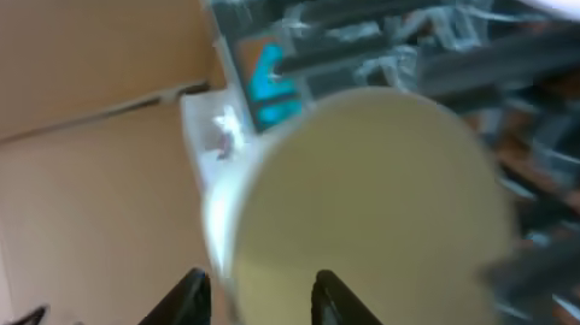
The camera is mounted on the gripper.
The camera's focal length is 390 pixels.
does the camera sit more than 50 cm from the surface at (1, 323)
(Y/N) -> Y
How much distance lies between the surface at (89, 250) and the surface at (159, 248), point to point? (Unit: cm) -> 19.9 cm
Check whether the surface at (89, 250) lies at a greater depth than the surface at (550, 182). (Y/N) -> Y
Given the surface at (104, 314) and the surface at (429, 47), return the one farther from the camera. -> the surface at (104, 314)
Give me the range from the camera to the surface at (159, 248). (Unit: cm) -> 114.8 cm
